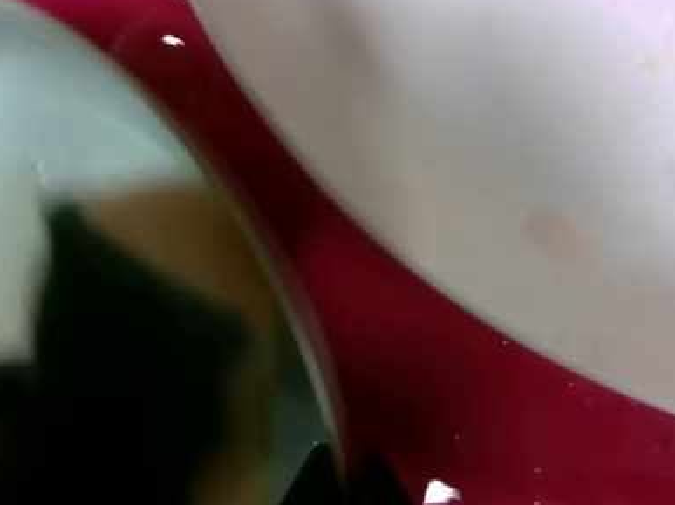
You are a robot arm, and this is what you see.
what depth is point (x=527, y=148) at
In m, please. Around 0.084 m.
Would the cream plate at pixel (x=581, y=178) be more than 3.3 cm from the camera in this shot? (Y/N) Y.
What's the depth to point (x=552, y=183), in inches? Around 3.3 in.
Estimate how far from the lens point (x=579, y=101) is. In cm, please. Around 8.0 cm.
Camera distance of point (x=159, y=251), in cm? Around 10.4 cm.
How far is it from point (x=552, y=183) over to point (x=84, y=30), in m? Around 0.089 m.
